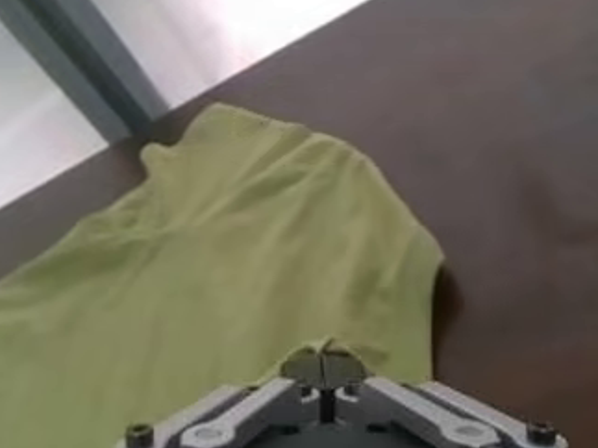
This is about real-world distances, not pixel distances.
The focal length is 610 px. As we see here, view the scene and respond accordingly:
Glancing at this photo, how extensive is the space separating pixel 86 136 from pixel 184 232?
1.479ft

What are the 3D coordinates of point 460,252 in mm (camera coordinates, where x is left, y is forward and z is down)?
(-76, 289, 14)

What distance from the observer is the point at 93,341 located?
38.7cm

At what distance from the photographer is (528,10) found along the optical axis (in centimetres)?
40.2

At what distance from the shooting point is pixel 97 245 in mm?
469

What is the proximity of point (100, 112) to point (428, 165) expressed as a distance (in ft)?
1.807

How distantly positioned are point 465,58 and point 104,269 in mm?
291

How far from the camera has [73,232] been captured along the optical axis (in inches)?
19.64

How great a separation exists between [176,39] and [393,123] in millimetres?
440

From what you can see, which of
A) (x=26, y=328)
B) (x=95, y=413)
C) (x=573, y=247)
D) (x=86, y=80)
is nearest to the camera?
(x=573, y=247)

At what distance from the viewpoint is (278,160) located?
0.425m

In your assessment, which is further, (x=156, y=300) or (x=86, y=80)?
(x=86, y=80)

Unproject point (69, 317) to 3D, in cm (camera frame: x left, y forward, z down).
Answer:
(16.0, 42.1, 6.5)

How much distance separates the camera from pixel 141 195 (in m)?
0.496

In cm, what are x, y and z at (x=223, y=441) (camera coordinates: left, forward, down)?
(1.8, 14.6, 5.2)

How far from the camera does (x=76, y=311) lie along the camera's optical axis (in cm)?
42.1

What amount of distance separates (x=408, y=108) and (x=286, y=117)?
0.364 feet

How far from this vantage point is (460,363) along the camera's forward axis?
24.9cm

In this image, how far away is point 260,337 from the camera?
311 millimetres

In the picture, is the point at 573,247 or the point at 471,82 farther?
the point at 471,82

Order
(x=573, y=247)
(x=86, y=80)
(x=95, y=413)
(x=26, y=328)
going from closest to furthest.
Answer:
(x=573, y=247), (x=95, y=413), (x=26, y=328), (x=86, y=80)

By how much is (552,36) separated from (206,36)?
472mm

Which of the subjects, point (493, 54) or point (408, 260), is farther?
point (493, 54)
